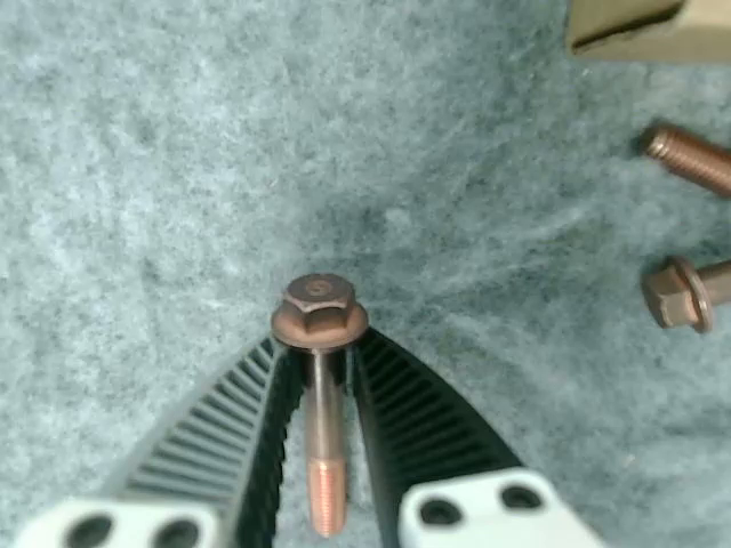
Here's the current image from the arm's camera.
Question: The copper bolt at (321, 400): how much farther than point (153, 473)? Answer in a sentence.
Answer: Seen from the camera, the copper bolt at (321, 400) lies further off than point (153, 473) by about 1.5 in.

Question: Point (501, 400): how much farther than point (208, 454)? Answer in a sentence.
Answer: Seen from the camera, point (501, 400) lies further off than point (208, 454) by about 1.9 in.

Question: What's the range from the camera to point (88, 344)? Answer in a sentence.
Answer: The distance between the lens and point (88, 344) is 5.1 in.

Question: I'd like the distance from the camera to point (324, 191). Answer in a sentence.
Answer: From the lens, point (324, 191) is about 4.9 in away.

